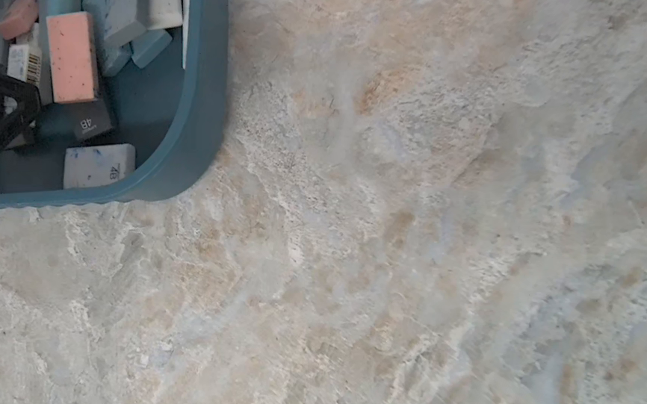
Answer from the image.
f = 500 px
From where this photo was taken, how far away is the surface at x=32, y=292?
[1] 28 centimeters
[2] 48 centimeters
[1] 28 centimeters
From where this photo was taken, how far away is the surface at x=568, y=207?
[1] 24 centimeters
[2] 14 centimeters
[1] 24 centimeters
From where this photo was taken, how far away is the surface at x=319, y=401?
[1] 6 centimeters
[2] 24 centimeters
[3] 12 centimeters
[2] 24 centimeters
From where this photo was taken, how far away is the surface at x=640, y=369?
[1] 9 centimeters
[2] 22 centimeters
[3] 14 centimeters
[2] 22 centimeters
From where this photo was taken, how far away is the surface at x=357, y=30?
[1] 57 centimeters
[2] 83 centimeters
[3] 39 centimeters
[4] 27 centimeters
[4] 27 centimeters
